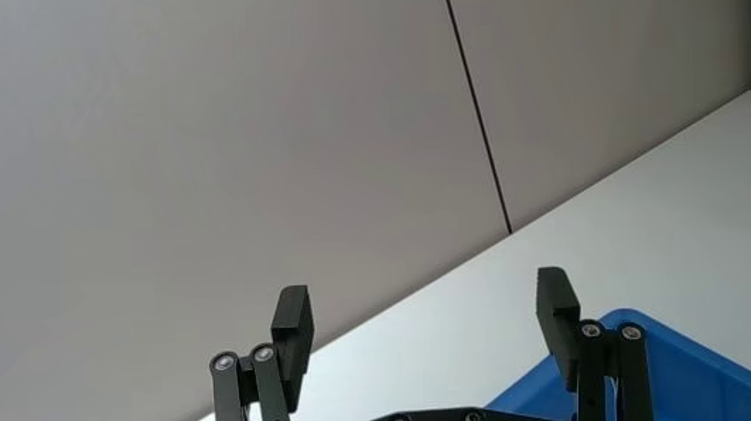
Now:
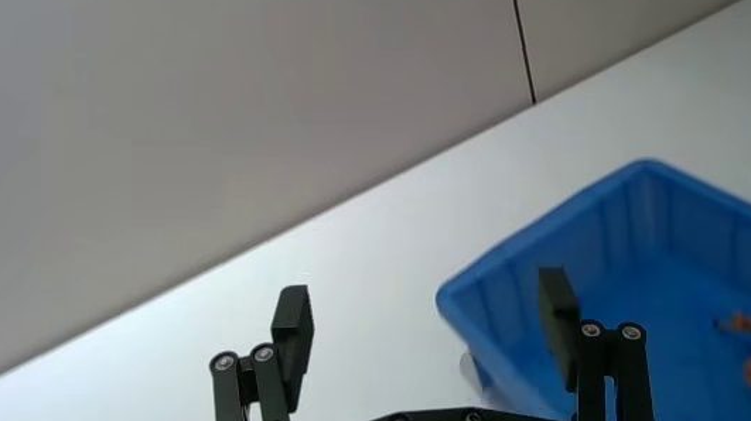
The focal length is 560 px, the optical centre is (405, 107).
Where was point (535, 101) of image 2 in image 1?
[511, 230]
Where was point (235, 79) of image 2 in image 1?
[198, 229]
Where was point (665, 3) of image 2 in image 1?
[630, 125]
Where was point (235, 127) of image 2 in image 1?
[198, 279]
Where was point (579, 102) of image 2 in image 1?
[554, 231]
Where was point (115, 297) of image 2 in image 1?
out of view
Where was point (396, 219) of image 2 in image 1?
[370, 374]
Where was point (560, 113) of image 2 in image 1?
[536, 244]
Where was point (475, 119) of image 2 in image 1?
[450, 253]
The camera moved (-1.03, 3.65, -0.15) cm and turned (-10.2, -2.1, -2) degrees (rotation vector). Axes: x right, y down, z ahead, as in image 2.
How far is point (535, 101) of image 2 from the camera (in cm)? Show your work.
Match in image 1: (511, 230)
Lens distortion: small
Corrected for the turn = (511, 230) rotated by (10.2, 2.1, 2) degrees = (527, 133)
Shift in y = 133 - 101 = 32 px
Pixels from centre = 133 - 107 = 26 px
Depth = (focal length * move down - pixels from centre * move ahead) / shift = (560 * 3.65 - 26 * (-0.15)) / 32 = (2044 - (-3.9)) / 32 = 2047.9 / 32 = 64.0 cm
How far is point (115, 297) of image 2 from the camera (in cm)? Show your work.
Match in image 1: out of view, so can't triangulate
Depth: about 49.3 cm
